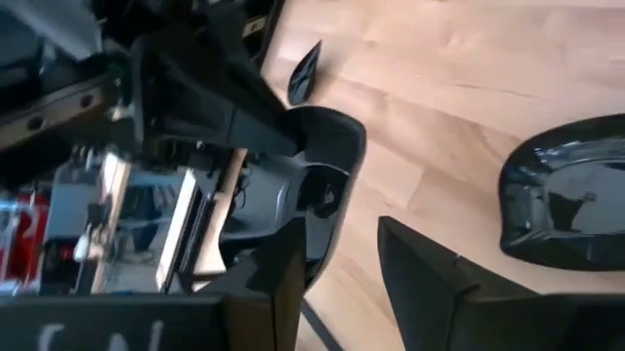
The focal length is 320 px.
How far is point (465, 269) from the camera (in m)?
0.067
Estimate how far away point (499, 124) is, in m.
0.241
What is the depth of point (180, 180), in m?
2.578
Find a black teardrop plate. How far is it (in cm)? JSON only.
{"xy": [562, 172], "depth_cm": 18.7}
